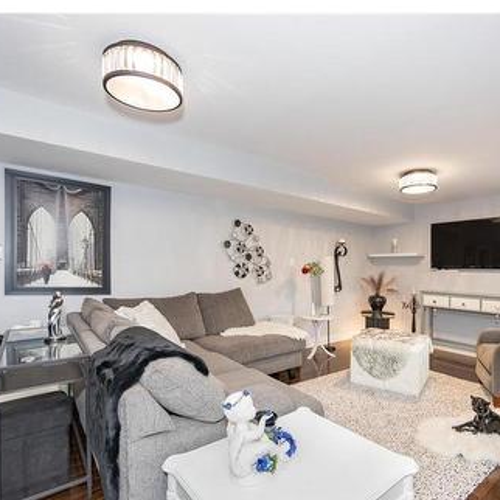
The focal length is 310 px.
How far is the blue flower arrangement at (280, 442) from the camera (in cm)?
111.7
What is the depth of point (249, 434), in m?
1.040
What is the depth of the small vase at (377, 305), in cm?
502.9
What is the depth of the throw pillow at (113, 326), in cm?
195.4
